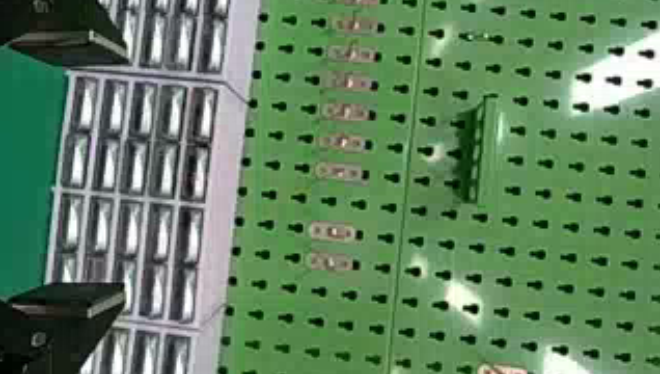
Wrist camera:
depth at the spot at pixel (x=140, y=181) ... 59.5cm.
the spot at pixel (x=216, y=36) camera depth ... 60.0cm.
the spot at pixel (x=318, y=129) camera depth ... 75.3cm.
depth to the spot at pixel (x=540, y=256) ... 75.0cm.
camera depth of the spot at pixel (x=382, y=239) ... 76.1cm.
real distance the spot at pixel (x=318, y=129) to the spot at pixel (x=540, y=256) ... 42.5cm.
